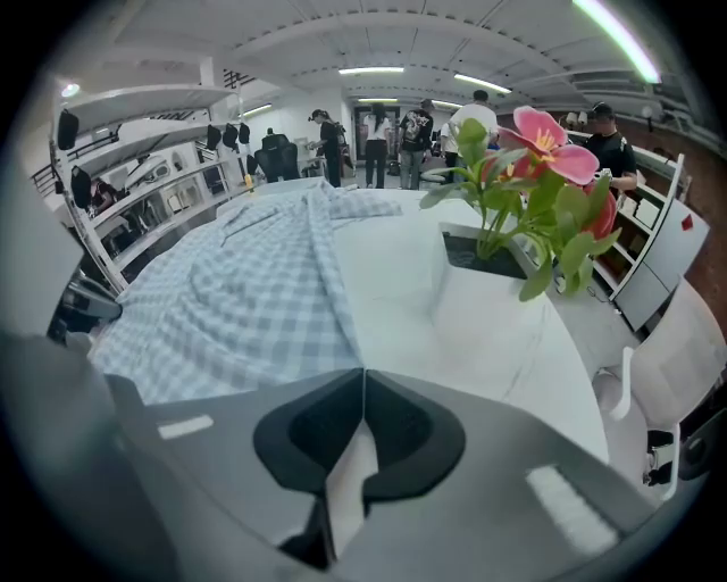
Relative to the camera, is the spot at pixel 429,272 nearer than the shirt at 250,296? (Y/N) N
